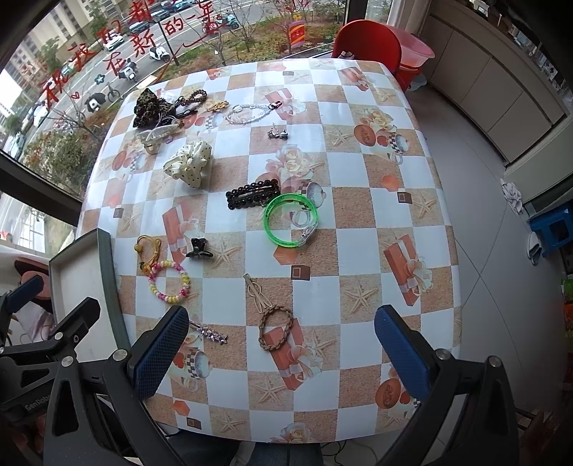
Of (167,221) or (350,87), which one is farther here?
(350,87)

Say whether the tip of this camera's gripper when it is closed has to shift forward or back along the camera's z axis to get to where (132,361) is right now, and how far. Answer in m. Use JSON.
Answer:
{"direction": "back", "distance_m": 0.067}

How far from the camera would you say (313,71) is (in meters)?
0.40

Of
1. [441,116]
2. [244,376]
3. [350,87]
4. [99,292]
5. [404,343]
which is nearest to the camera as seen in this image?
[404,343]

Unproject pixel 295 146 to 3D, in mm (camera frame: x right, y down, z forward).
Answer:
(24, -164, 344)

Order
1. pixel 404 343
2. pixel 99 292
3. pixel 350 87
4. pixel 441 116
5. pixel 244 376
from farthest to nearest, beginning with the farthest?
pixel 441 116 > pixel 350 87 > pixel 99 292 > pixel 244 376 > pixel 404 343

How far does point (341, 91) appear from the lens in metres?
0.37

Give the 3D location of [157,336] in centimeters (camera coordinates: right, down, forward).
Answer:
(-5.5, 4.1, 8.1)

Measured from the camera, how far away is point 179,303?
0.30 metres

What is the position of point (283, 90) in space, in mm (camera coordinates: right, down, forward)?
(7, -324, 382)

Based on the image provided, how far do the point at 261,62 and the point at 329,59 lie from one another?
0.17 m

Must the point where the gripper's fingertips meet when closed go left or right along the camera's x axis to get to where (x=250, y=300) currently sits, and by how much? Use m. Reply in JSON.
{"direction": "left", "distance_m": 0.043}

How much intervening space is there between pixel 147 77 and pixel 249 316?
93.95 inches

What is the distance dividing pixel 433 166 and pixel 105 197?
0.65 metres

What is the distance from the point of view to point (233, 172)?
339 millimetres

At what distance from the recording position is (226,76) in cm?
40.9

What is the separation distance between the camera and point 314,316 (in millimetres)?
283

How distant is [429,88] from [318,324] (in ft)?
6.43

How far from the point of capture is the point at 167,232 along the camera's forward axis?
1.058 feet

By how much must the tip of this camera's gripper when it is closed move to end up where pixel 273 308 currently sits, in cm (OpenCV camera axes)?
(-1.1, 4.8, 15.4)

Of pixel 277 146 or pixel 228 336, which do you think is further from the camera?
pixel 277 146

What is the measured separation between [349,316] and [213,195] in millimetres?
271

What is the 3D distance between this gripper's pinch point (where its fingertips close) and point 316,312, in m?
0.17

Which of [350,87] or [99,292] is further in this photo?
[350,87]

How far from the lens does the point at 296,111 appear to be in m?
0.36

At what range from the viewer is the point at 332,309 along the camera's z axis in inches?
11.17

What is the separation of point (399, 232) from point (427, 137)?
3.925ft
